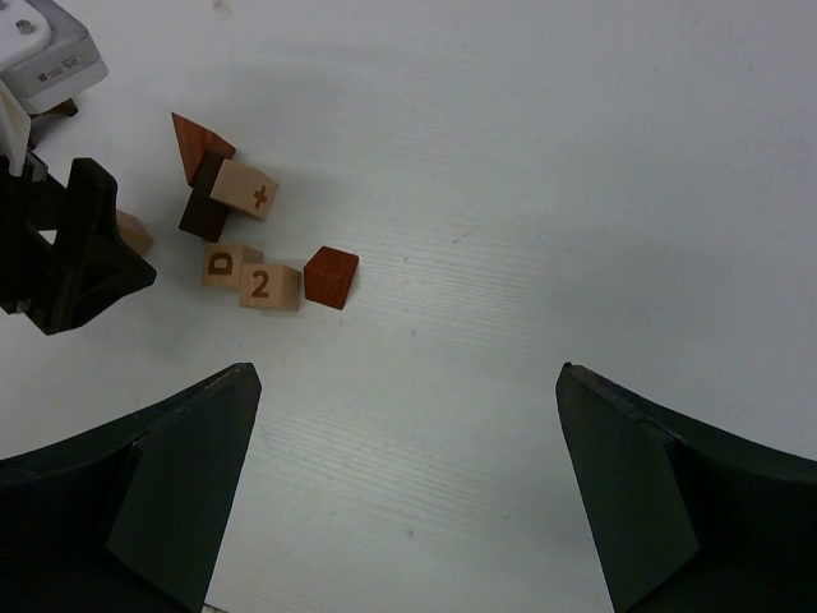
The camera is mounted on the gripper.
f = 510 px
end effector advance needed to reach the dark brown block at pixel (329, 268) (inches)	6
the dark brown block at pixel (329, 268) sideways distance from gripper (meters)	left by 0.05
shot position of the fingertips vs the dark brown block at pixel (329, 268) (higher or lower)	lower
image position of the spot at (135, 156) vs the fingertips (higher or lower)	higher
